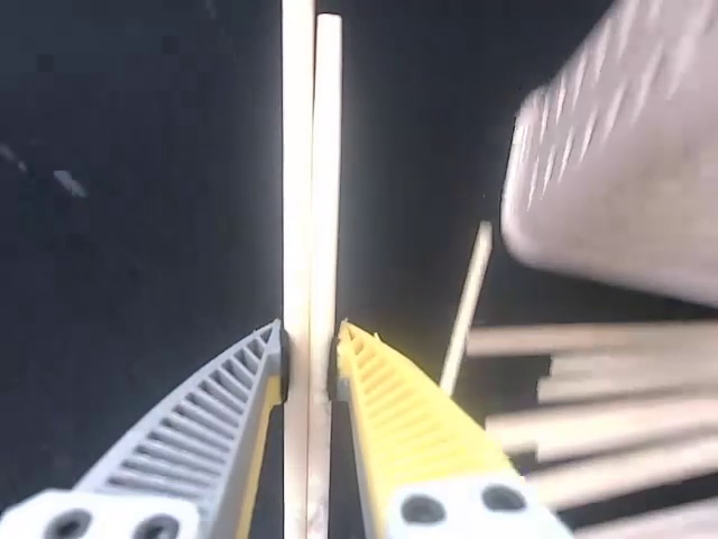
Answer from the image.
camera-to-spot at pixel (x=376, y=483) distance - 8 centimeters
camera-to-spot at pixel (x=209, y=518) distance - 7 centimeters
camera-to-spot at pixel (x=371, y=197) distance - 26 centimeters
